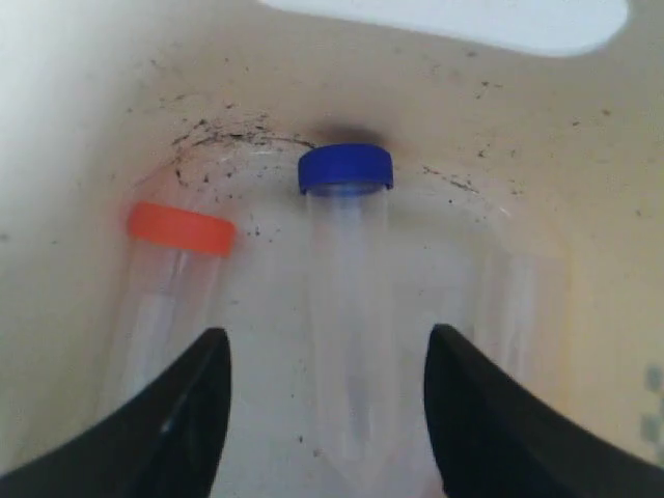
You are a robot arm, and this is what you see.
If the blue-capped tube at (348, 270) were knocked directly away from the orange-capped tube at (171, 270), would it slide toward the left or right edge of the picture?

right

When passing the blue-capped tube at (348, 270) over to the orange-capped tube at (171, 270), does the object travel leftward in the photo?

yes

